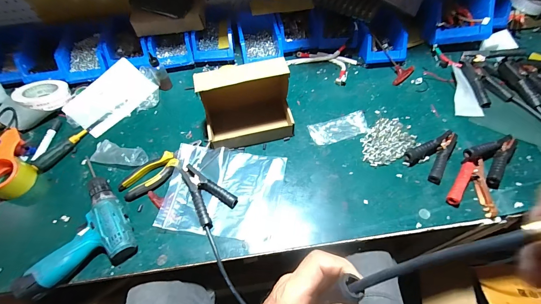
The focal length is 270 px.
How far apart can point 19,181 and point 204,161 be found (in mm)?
443

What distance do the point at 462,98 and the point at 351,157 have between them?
343mm

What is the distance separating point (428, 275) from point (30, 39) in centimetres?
156.5

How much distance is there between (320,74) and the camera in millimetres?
764

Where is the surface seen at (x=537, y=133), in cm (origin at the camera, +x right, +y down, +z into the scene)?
(61.1, -4.3, 60.9)

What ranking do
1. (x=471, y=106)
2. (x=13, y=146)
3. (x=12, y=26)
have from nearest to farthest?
(x=13, y=146) < (x=471, y=106) < (x=12, y=26)

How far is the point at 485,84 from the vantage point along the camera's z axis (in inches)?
26.75

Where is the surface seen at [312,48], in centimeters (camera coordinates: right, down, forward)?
(12.6, -31.0, 79.4)

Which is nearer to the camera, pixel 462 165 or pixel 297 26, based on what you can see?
pixel 462 165

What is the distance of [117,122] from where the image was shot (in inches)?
27.28

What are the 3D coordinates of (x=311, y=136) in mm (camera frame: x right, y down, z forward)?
(99, -38, 646)

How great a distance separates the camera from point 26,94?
681mm

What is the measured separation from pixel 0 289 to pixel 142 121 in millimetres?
438

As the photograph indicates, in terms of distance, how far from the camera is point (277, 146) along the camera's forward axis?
25.37 inches

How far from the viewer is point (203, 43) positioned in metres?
0.792

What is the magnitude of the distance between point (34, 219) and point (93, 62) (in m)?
0.461

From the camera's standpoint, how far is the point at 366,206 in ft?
1.822

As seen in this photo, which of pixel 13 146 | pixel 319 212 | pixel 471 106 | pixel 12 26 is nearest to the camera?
pixel 319 212

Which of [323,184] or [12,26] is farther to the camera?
[12,26]

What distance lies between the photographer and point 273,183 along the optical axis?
0.592m

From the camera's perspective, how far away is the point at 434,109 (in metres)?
0.680

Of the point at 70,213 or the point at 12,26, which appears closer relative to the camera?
the point at 70,213

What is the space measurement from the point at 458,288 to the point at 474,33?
0.797 metres
